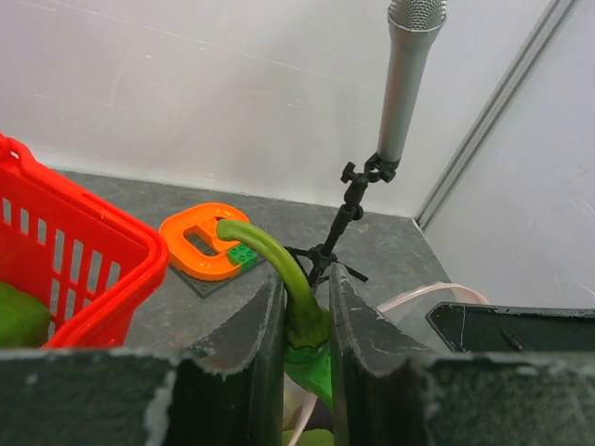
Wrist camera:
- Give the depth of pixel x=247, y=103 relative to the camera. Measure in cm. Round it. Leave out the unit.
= 65
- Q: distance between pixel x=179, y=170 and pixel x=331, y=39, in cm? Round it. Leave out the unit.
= 33
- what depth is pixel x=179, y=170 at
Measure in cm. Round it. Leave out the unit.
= 71
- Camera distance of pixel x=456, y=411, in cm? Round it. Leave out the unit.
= 3
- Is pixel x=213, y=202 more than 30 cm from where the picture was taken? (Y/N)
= Y
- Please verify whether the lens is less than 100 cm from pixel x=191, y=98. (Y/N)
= Y
